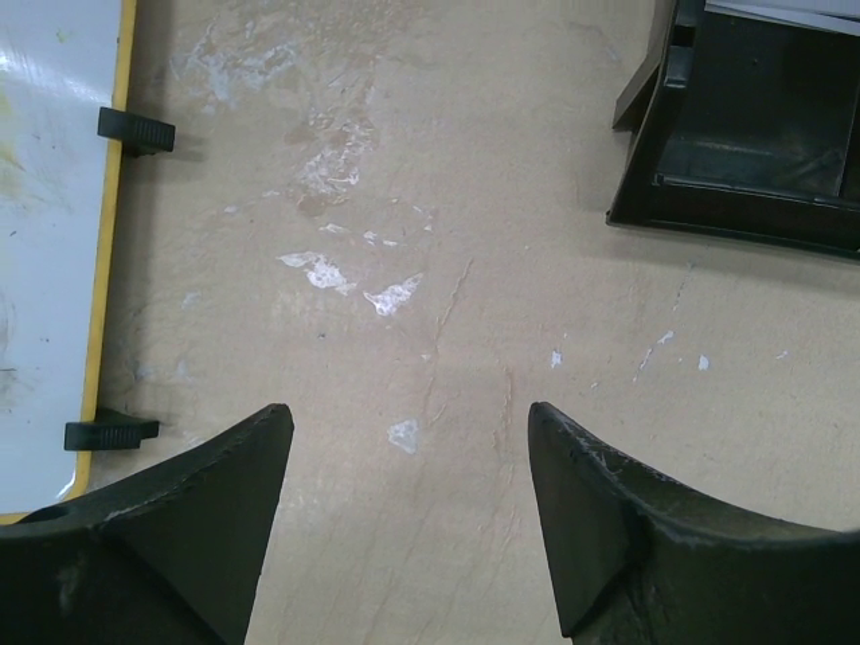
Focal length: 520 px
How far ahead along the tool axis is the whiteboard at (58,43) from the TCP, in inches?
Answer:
The whiteboard at (58,43) is 6.8 inches ahead.
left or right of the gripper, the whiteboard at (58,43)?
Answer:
I'm going with left.
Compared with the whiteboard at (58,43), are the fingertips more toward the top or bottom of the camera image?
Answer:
The fingertips are closer to the bottom edge than the whiteboard at (58,43).
